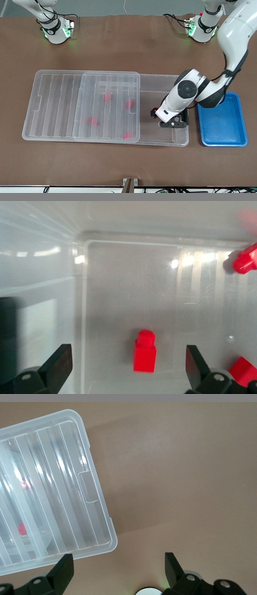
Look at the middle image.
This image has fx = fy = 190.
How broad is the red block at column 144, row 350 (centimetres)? 3.2 centimeters
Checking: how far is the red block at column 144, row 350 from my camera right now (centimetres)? 27.3 centimeters
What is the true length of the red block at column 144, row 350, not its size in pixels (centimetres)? 6.1 centimeters
